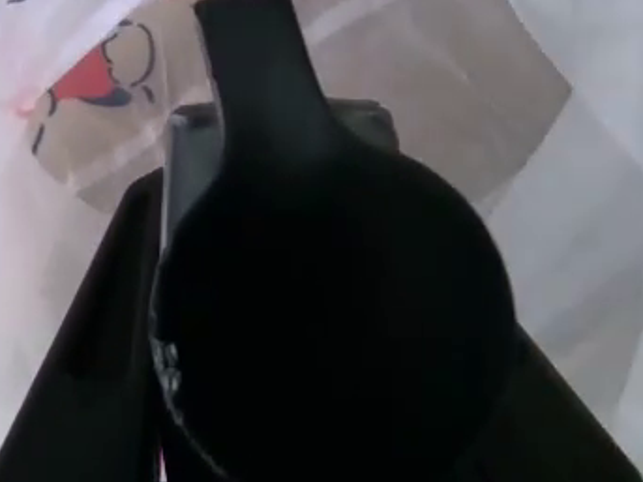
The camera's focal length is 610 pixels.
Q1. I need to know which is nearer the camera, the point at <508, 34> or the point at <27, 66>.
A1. point at <27, 66>

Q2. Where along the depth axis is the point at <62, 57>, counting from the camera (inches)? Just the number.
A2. 6.8

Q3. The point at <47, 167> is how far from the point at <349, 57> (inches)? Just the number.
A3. 4.9

